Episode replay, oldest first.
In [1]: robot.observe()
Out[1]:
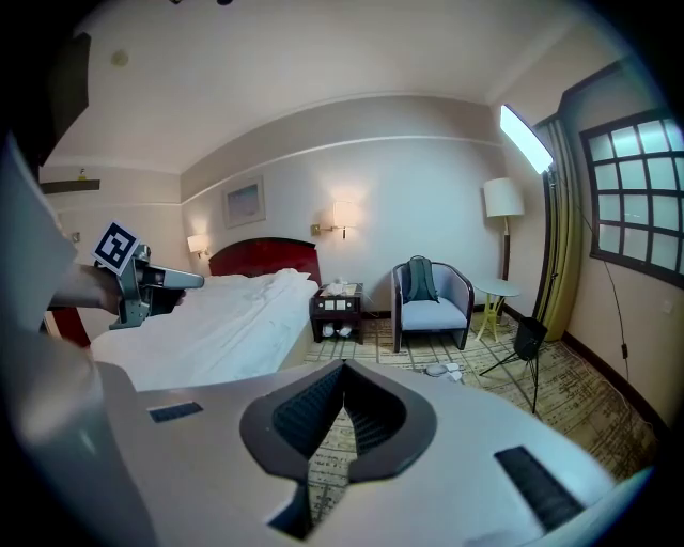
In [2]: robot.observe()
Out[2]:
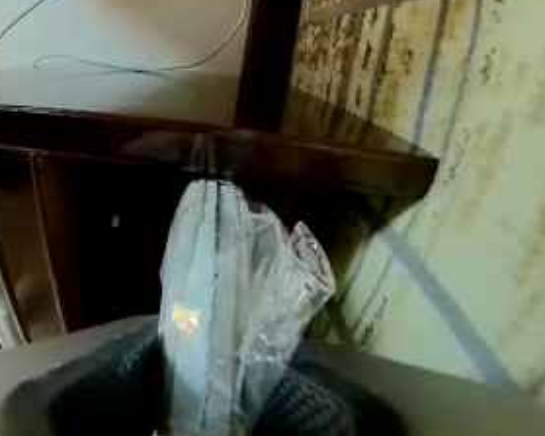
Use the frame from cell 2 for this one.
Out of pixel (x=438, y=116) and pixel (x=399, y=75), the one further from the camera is pixel (x=399, y=75).
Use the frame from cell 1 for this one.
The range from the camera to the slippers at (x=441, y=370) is 1.08 m.
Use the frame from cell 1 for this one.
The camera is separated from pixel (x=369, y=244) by 1.86 m.
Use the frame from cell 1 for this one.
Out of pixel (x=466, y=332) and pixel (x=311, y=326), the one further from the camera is pixel (x=311, y=326).
